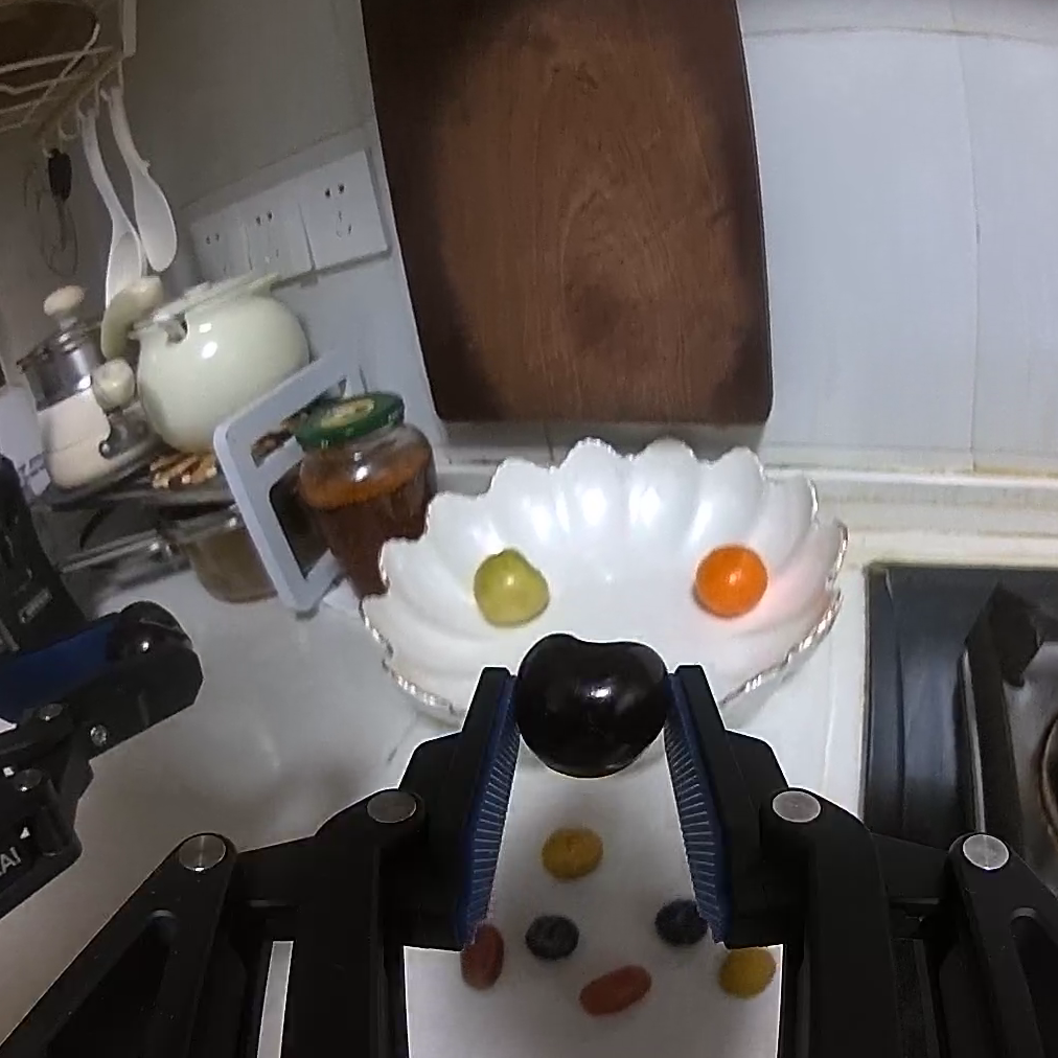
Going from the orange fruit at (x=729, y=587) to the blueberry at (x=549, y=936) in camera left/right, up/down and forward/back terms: 10 centimeters left, 13 centimeters down and 15 centimeters back.
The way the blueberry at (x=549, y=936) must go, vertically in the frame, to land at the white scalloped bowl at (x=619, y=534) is up.
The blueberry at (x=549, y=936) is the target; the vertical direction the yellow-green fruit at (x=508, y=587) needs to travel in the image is down.
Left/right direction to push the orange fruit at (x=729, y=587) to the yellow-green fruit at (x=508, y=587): left.
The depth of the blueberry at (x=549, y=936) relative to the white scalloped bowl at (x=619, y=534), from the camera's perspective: closer.
